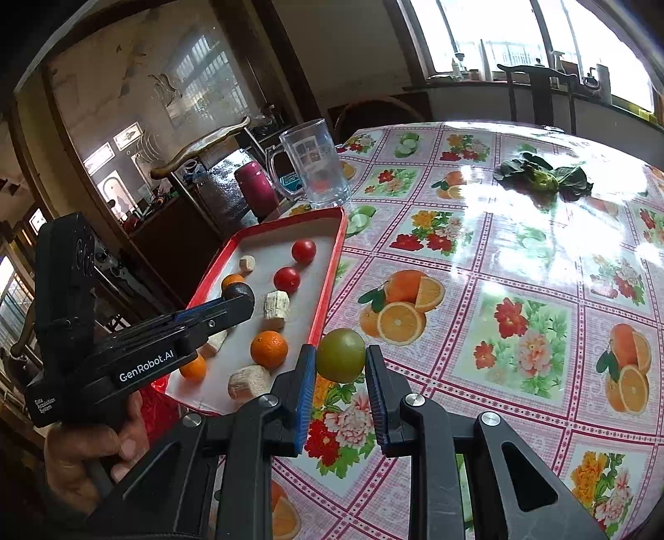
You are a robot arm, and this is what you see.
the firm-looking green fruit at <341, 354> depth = 11.6cm
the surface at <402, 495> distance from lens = 12.6cm
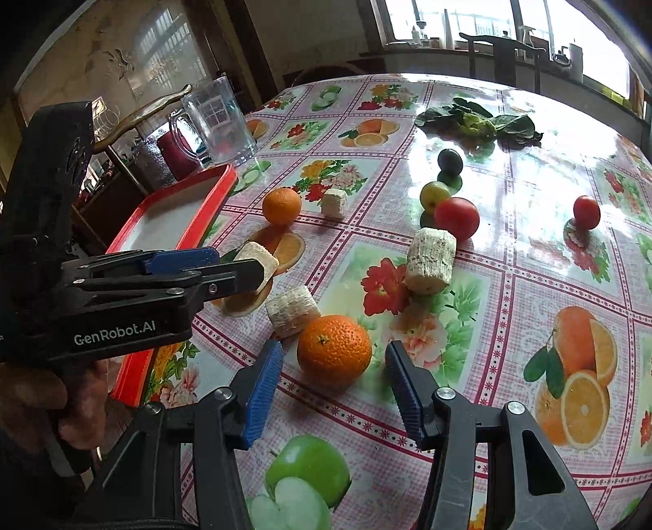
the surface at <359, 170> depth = 24.7cm
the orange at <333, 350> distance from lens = 10.8cm
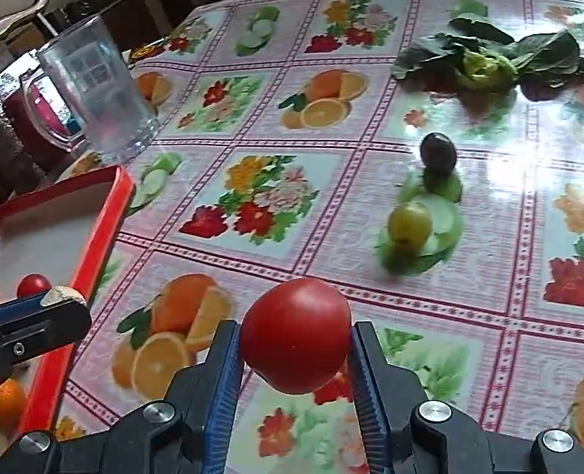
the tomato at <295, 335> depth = 10.6cm
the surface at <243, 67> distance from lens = 45.2cm
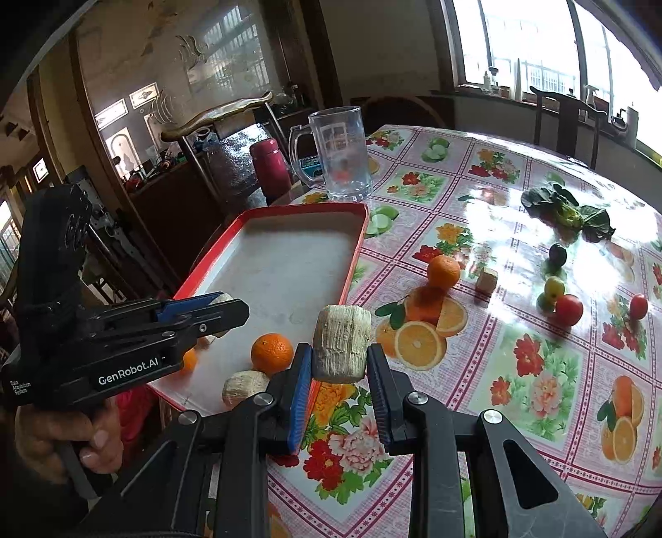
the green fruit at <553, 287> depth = 19.1cm
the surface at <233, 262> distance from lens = 34.1cm
